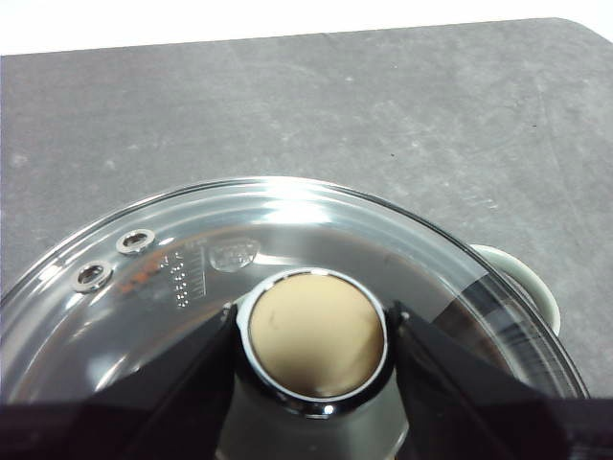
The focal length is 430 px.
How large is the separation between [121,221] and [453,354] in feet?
0.564

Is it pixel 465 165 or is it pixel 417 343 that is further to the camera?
pixel 465 165

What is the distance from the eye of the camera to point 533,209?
46.3cm

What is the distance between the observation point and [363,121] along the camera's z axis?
20.73 inches

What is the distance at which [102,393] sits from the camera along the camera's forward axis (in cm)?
8.2

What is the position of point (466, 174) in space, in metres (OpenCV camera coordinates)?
(0.171, -0.062, 0.486)

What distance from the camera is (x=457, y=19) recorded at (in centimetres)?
74.9

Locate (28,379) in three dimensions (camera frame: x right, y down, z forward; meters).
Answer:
(-0.111, 0.058, 0.169)

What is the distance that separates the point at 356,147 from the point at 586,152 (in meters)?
0.298

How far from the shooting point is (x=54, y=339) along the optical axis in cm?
17.9

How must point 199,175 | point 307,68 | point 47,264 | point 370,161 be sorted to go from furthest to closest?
point 307,68, point 370,161, point 199,175, point 47,264

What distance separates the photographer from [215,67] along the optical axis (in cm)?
55.8

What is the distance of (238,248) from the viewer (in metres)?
0.211

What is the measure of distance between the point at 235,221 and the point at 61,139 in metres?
0.319

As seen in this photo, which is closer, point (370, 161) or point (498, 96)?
point (370, 161)

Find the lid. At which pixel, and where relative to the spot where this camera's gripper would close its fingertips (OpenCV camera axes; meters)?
[287, 230], offset (-0.013, -0.027, 0.087)

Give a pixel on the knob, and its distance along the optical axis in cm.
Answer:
(313, 335), 11.6 cm

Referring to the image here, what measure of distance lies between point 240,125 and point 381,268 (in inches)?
12.77

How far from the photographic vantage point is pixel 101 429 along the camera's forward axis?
6.4cm
